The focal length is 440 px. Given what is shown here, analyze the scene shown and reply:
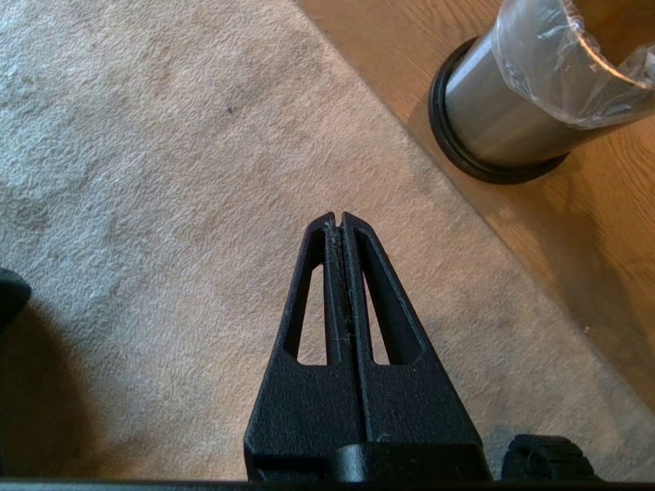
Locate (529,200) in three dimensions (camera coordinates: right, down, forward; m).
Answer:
(0.306, -0.069, 0.702)

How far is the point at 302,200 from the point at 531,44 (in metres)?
0.352

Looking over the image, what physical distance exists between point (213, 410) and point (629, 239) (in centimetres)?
67.6

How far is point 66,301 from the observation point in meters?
0.628

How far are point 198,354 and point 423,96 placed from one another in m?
0.517

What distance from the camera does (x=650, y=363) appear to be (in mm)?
698

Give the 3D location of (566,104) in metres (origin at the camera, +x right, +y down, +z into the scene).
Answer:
(0.226, -0.134, 0.441)

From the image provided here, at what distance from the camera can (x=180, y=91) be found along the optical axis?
66.8 cm

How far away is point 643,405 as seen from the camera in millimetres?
692

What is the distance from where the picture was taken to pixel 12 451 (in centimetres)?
60.4

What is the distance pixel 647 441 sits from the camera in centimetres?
68.8

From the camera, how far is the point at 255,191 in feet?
2.181

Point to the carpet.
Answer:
[101, 136]

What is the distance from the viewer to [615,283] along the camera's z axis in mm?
703

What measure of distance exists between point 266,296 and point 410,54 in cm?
43.3
